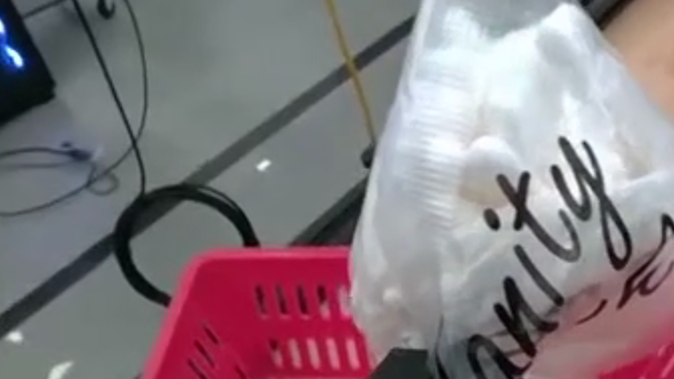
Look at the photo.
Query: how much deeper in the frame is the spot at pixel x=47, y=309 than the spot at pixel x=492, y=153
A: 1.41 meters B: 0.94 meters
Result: A
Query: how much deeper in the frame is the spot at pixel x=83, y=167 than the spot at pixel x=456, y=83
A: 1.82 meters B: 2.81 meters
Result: A
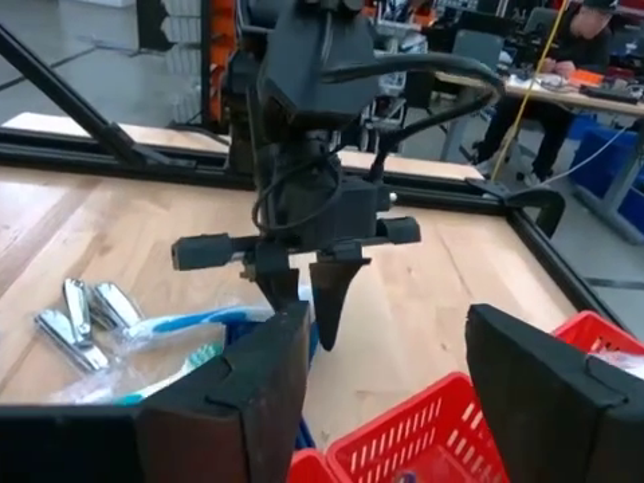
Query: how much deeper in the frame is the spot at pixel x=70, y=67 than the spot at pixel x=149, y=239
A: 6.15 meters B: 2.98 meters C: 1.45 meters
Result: B
